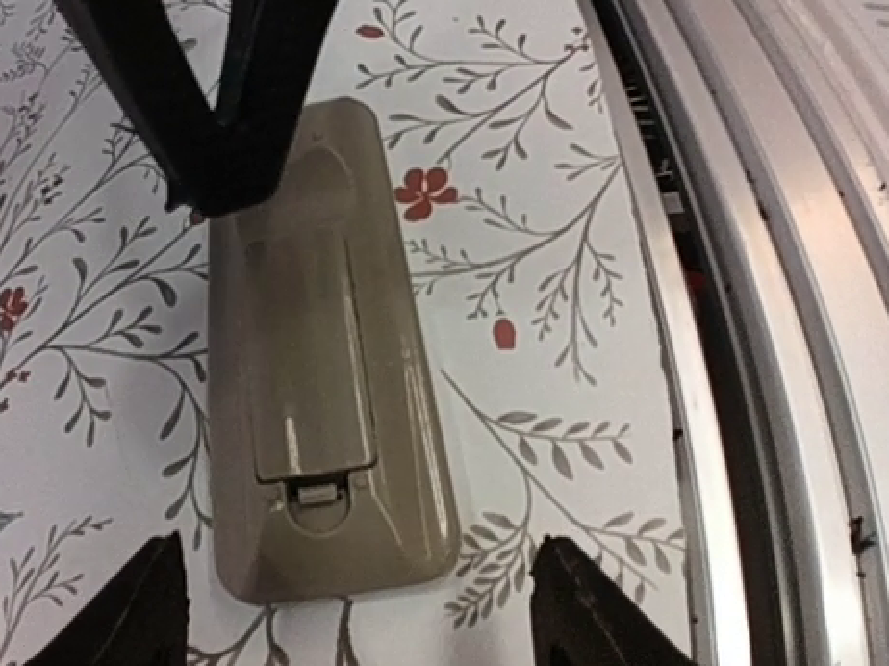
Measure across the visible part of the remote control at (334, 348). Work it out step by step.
Physical size: about 4.7 cm
Endpoints: (208, 369), (421, 334)
Size in pixels = sqrt((421 - 208)^2 + (369 - 334)^2) = 216 px
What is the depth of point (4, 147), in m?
0.233
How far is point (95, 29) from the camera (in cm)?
8.2
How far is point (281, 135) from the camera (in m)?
0.109
